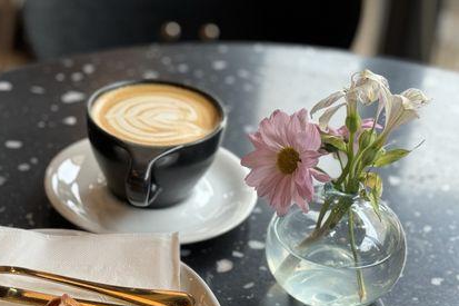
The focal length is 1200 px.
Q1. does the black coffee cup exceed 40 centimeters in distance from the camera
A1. Yes.

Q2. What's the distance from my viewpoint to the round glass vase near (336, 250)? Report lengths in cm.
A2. 70.5

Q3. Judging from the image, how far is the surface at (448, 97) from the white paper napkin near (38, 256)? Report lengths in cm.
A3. 40.7

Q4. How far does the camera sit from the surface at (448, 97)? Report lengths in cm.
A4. 96.6

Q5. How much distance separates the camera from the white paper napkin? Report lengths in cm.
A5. 72.5

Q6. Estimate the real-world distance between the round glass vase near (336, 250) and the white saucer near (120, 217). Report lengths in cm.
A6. 15.4

